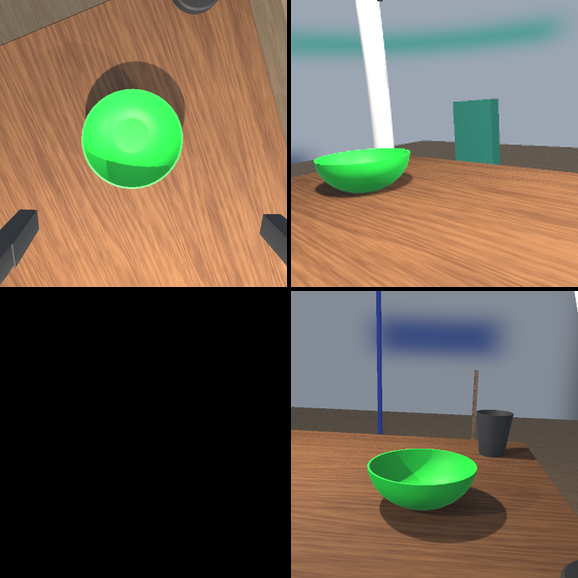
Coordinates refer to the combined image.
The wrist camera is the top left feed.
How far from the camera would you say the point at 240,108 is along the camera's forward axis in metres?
0.446

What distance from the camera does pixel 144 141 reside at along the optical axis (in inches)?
17.25

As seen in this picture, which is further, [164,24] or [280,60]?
[280,60]

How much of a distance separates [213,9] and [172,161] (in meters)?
0.275

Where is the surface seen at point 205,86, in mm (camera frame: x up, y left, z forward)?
(106, -115, 433)

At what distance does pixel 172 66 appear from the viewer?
42.1 centimetres

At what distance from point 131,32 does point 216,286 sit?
0.552 metres

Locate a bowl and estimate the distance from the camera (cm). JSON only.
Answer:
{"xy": [132, 138], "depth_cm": 43.6}

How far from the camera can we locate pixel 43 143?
42.8 cm

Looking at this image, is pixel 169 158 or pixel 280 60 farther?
pixel 280 60

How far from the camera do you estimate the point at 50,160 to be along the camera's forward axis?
435mm

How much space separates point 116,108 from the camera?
0.411 metres

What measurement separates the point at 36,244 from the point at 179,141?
0.363 metres

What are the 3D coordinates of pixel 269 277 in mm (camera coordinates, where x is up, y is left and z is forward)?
(-290, -272, 519)

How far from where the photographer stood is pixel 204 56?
0.423 m

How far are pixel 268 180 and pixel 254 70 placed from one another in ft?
0.711

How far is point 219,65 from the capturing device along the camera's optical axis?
1.404ft
